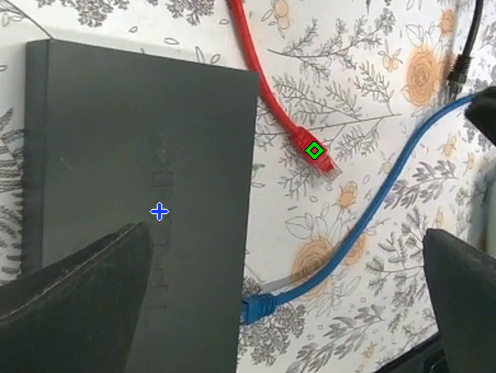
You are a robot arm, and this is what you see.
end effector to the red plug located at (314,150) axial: 0.12 meters.
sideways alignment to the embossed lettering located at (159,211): Left: 0.06 meters.
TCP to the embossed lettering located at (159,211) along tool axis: 0.04 meters.
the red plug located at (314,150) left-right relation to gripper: Right.
